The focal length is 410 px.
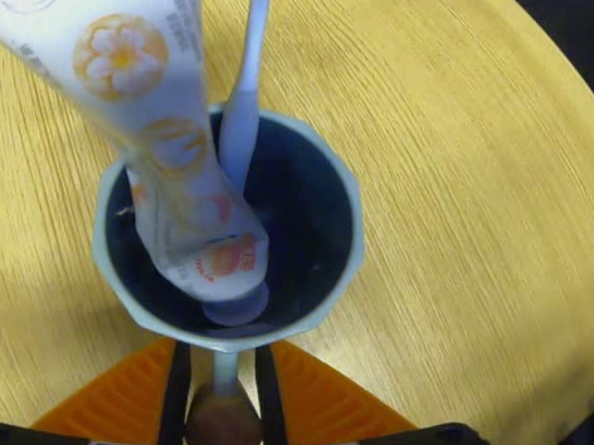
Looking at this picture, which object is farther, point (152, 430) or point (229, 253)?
point (229, 253)

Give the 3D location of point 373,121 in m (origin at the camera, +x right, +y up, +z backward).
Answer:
(0.057, 0.080, -0.278)

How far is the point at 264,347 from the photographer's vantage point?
14.5cm

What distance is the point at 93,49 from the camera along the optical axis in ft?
0.193

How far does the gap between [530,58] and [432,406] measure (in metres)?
0.379

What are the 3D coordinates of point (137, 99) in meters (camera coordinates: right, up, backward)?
(-0.030, 0.027, -0.070)

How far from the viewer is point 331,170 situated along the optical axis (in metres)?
0.138

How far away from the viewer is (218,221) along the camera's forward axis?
11.3 cm

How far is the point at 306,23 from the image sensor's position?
29.2 centimetres

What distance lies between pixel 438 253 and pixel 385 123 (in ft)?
0.361

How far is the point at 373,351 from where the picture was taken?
234mm

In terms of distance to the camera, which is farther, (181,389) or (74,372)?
(74,372)

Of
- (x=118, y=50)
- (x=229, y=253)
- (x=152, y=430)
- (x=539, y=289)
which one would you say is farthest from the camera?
(x=539, y=289)

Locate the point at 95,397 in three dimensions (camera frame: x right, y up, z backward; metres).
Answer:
(-0.054, -0.060, -0.096)

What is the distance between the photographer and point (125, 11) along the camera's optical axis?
0.190 feet

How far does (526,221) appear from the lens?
0.285 m

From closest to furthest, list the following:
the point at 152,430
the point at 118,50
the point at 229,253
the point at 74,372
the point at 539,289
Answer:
the point at 118,50 → the point at 152,430 → the point at 229,253 → the point at 74,372 → the point at 539,289

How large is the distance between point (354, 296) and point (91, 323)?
15.6cm

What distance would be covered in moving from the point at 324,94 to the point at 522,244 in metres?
0.201

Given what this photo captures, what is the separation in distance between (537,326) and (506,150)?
6.35 inches

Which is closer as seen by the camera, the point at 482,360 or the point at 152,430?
the point at 152,430

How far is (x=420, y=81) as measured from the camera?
0.982 ft

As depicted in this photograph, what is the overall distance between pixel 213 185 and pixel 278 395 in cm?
7.2
